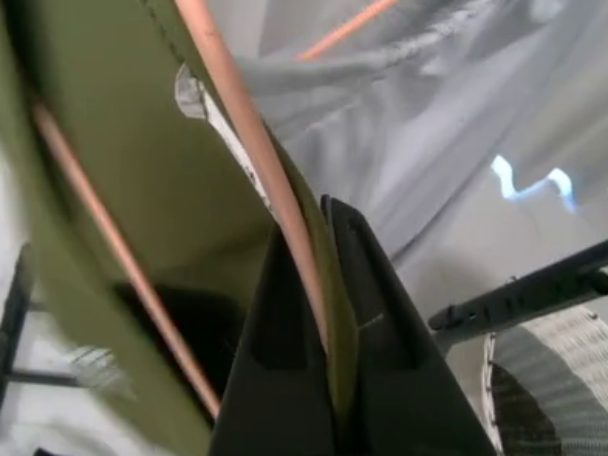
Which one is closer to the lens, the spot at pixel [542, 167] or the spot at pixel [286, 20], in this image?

spot at pixel [286, 20]

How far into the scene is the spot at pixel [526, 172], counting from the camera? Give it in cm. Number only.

143.2

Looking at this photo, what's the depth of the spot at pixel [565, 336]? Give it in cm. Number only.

90.0

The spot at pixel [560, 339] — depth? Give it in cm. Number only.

91.3

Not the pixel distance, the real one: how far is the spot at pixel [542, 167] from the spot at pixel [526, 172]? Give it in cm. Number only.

4.6

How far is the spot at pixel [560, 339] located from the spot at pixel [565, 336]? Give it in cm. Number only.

1.5

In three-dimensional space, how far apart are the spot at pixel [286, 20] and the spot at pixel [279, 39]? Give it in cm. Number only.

5.1

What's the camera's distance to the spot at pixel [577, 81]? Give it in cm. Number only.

112.4

